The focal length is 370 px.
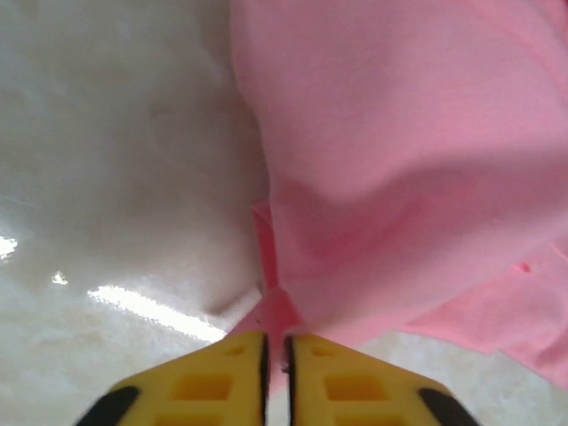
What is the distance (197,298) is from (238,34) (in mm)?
84

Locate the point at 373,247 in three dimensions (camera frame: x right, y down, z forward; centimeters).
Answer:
(2.9, 1.1, 12.2)

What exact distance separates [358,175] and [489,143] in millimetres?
54

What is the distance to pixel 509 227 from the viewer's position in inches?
5.16

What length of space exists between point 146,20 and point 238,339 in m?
0.09

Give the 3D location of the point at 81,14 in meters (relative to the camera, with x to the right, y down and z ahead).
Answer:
(-0.051, -0.050, 0.091)

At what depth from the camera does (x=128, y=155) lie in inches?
4.10

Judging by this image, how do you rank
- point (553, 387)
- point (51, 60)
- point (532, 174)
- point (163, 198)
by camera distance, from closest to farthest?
point (51, 60)
point (163, 198)
point (532, 174)
point (553, 387)

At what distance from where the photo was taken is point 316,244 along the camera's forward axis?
121mm

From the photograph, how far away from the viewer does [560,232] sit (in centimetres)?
14.4

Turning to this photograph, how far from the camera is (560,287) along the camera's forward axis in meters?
0.18

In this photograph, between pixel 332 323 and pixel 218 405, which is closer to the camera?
pixel 218 405

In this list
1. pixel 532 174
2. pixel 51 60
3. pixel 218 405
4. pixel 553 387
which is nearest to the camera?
pixel 218 405

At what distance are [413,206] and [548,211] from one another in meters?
0.05

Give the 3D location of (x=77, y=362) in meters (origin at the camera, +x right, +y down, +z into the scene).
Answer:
(-0.066, 0.048, 0.115)

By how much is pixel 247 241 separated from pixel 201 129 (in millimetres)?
40

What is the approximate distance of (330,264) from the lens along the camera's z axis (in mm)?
120

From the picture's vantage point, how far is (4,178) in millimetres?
94

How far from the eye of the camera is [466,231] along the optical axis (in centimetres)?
12.6

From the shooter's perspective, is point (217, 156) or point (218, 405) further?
point (217, 156)

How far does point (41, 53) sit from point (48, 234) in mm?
48

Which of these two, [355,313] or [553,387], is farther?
[553,387]

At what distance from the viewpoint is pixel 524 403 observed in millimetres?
228
